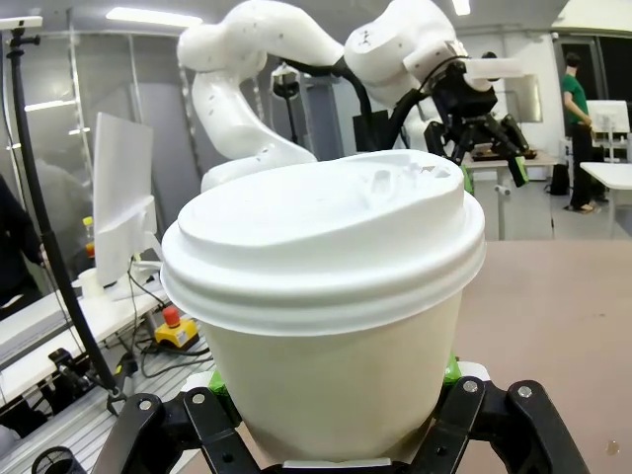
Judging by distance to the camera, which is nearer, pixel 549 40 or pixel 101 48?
pixel 101 48

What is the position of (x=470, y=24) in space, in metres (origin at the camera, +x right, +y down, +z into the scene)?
(2.413, -3.446, 4.515)

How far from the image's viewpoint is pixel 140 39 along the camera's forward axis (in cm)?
267.2

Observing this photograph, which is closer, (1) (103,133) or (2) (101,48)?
(1) (103,133)

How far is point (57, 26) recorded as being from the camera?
5.763ft

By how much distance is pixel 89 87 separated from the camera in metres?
2.28

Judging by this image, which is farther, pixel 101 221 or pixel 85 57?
pixel 85 57

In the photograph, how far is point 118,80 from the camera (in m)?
2.55

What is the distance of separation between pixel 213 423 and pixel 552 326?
18.61 inches

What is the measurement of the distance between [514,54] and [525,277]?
5.93m

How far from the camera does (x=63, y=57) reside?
197.0 cm

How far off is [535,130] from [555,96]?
2.327ft

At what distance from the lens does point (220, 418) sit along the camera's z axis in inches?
3.63

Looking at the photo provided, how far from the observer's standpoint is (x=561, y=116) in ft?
15.16

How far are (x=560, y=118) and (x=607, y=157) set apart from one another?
1430 mm

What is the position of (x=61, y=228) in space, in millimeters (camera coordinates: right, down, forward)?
(-1851, -116, 2156)

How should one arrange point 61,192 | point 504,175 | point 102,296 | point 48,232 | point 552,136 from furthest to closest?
1. point 552,136
2. point 61,192
3. point 504,175
4. point 102,296
5. point 48,232

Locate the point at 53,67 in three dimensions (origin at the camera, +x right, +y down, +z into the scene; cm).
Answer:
(-195.0, -131.4, 191.8)

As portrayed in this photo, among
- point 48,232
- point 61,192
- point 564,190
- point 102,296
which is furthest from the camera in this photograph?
point 564,190

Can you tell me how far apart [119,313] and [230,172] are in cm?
48.8

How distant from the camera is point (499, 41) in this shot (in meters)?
4.71

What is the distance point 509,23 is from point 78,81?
5.68 meters

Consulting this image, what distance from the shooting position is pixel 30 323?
758mm
